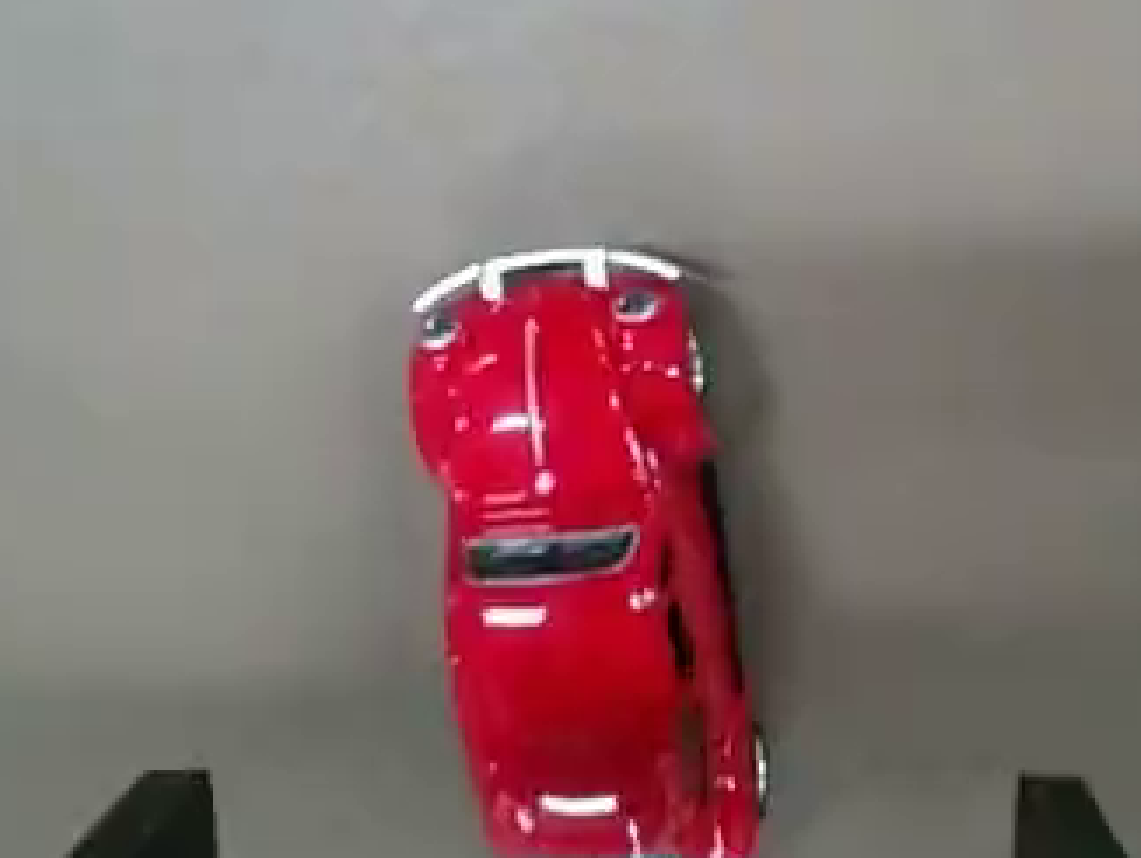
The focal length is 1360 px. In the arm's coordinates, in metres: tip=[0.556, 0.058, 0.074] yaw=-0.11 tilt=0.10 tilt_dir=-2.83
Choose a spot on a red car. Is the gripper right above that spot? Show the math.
Red car: at (614, 747)
Where the gripper would land: (669, 659)
Offset right in the picture ~ -0.009 m
Offset up in the picture ~ -0.013 m
Picture right, in the arm's axes = (cos(yaw), sin(yaw)) = (cos(-0.11), sin(-0.11)) = (0.994, -0.110)
Picture up, in the arm's axes = (-sin(yaw), cos(yaw)) = (0.110, 0.994)
Move = offset right * picture right + offset up * picture up = -0.009 * (0.994, -0.110) + (-0.013) * (0.110, 0.994) = (-0.010, -0.012) m
New position = tip + move = (0.556, 0.058) + (-0.010, -0.012) = (0.546, 0.046) m
Length of the move = sqrt((-0.010)**2 + (-0.012)**2) = 0.016 m
Lined up (within 0.02 m)? 0.016 < 0.02, so yes
